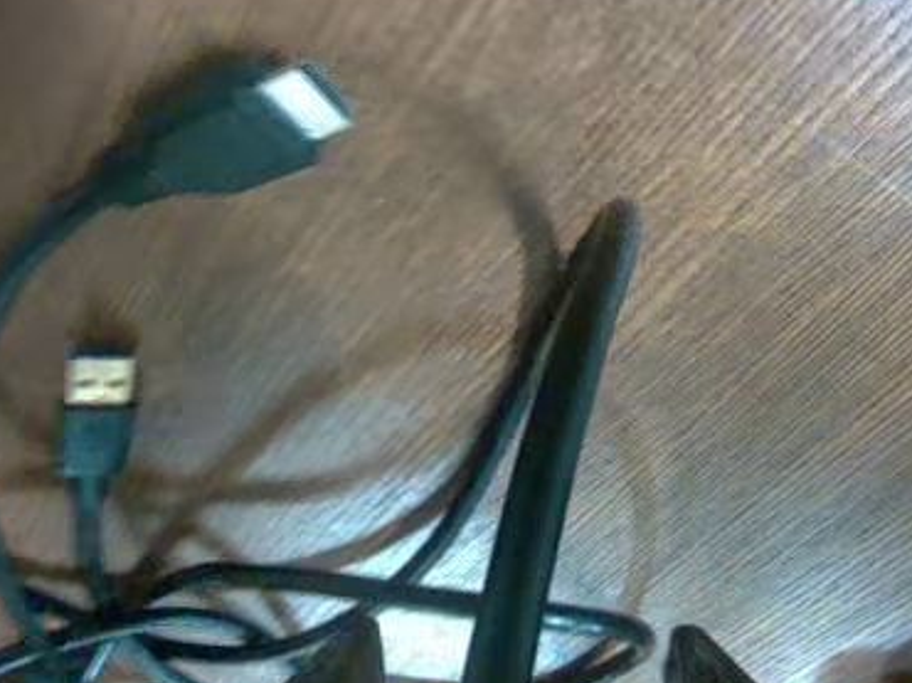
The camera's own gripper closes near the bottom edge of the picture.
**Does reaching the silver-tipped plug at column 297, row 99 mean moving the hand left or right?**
left

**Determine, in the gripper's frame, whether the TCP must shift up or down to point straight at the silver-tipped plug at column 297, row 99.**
up

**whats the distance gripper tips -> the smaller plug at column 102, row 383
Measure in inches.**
5.2 inches

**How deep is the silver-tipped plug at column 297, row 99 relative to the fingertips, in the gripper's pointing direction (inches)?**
2.8 inches

